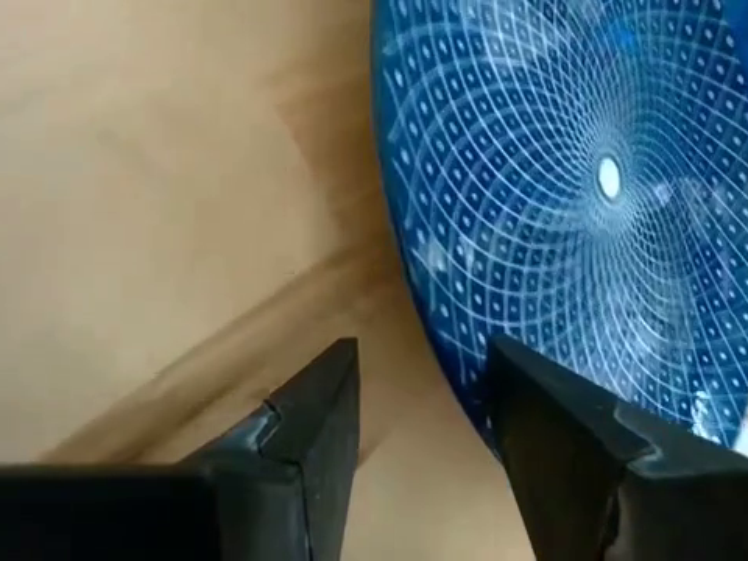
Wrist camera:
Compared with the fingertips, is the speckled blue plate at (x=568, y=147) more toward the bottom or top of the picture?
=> Top
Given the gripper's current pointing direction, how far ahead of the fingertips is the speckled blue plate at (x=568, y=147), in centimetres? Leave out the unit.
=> 5
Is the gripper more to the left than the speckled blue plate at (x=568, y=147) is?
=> Yes
